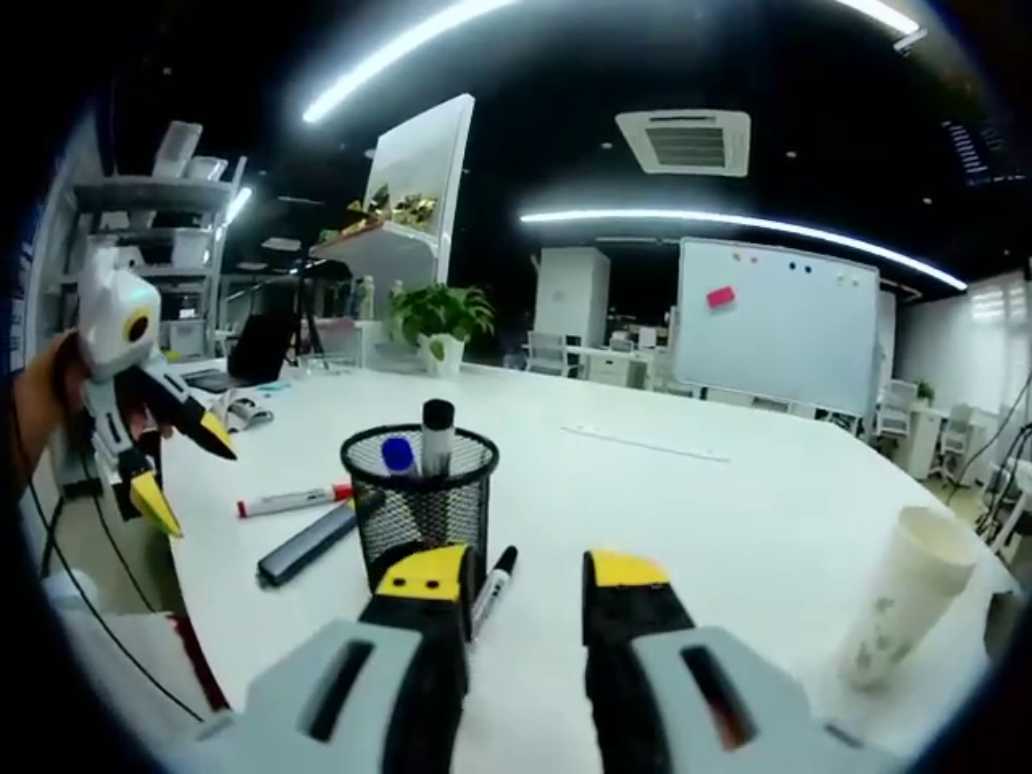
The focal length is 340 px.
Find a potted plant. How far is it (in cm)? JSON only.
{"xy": [439, 315], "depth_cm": 97.7}
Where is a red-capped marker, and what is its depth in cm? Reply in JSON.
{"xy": [291, 502], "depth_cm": 23.2}
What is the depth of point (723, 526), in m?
0.275
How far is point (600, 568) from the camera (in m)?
0.090
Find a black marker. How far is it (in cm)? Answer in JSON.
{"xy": [492, 584], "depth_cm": 17.9}
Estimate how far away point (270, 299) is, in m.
5.231
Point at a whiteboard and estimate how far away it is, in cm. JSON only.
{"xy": [774, 331], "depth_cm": 102.8}
